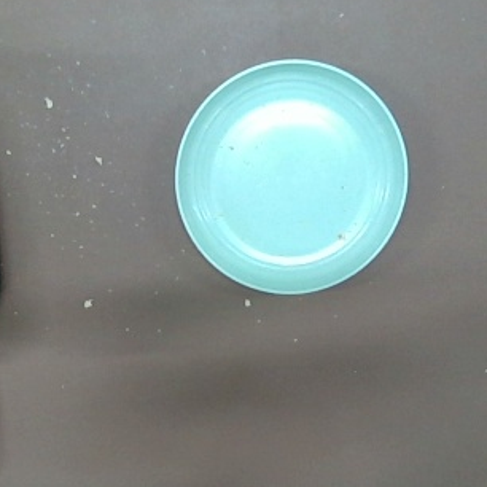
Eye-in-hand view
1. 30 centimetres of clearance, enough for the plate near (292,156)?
yes
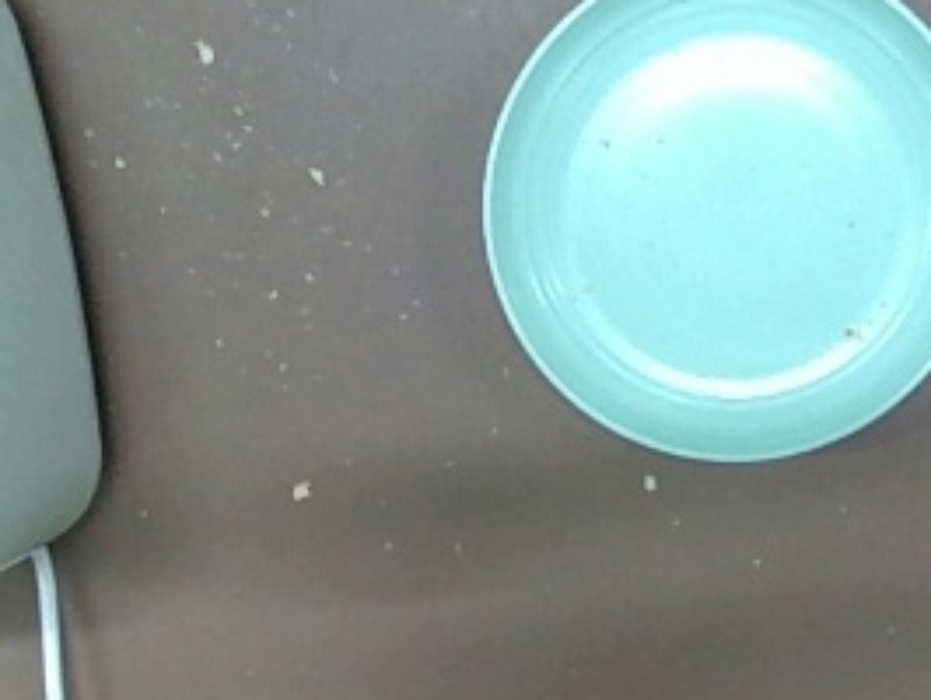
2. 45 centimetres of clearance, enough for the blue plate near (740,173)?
yes
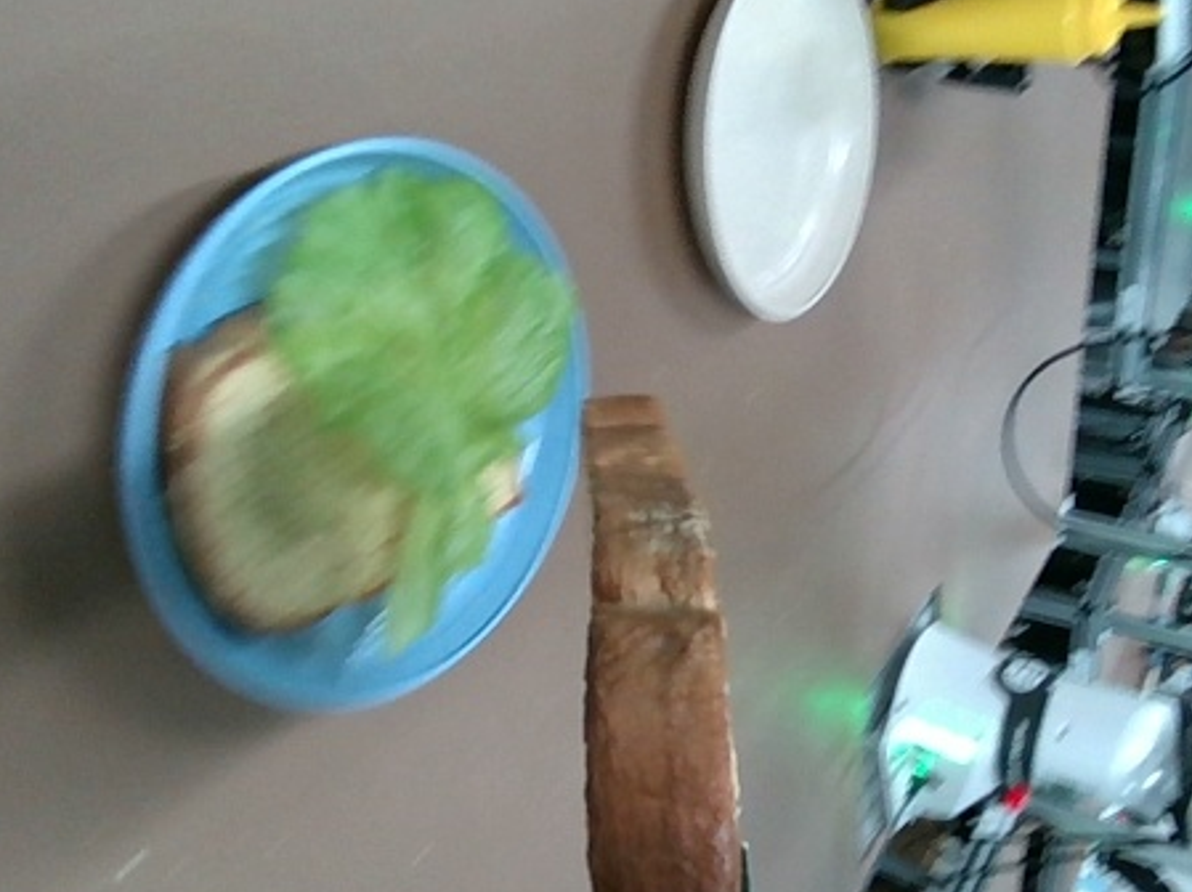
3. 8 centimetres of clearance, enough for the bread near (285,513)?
yes
